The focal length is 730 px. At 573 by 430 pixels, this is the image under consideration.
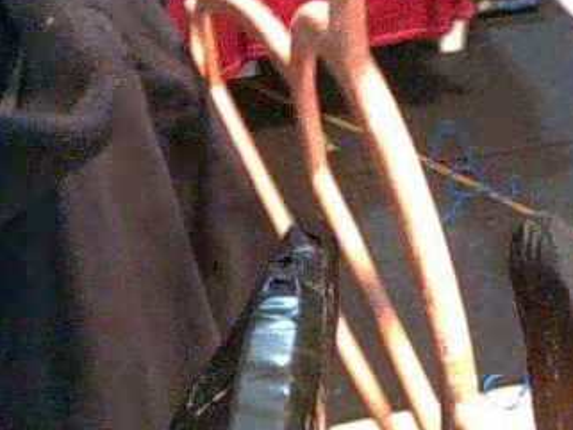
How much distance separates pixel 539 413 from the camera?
0.09m

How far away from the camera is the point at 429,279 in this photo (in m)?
0.10

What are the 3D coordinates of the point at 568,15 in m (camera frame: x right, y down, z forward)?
(0.608, -0.430, 1.493)

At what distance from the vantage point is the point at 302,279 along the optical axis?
90 millimetres

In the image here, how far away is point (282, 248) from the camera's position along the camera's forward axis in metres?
0.10

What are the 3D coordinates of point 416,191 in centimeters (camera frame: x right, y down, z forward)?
(2.2, -0.4, 11.9)

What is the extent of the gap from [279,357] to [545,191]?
1.17 m

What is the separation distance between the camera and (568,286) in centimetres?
7.9

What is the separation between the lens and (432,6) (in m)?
1.13

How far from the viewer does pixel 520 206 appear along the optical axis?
114.1 centimetres

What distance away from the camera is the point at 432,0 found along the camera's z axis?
1.13m

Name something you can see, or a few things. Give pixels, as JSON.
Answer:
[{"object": "thin pink plastic hanger", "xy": [359, 193]}]
